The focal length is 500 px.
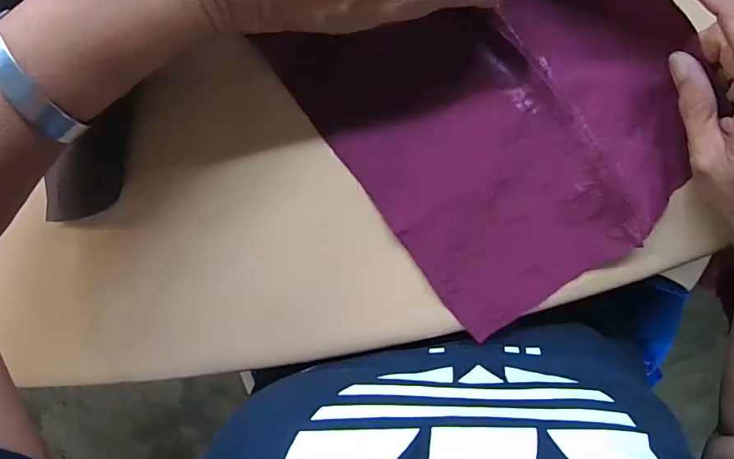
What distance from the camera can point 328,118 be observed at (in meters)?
0.21

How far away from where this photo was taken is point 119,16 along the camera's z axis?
13.2cm

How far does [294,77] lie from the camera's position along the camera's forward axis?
206mm

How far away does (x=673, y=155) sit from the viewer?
0.21 m

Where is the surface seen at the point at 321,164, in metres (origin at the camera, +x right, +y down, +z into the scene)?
(-0.020, -0.029, 0.222)

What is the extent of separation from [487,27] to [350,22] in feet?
0.22

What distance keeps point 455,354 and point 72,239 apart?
0.678 feet

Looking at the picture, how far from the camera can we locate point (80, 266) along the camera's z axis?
239 mm

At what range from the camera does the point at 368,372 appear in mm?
235

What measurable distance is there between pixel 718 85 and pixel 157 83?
256 millimetres

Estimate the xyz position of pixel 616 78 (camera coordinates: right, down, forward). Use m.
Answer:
(0.113, -0.066, 0.199)

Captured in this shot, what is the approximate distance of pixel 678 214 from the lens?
0.22 metres

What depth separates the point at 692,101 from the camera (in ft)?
0.60

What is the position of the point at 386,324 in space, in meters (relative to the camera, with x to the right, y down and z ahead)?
(0.010, 0.048, 0.250)

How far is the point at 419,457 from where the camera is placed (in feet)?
0.63
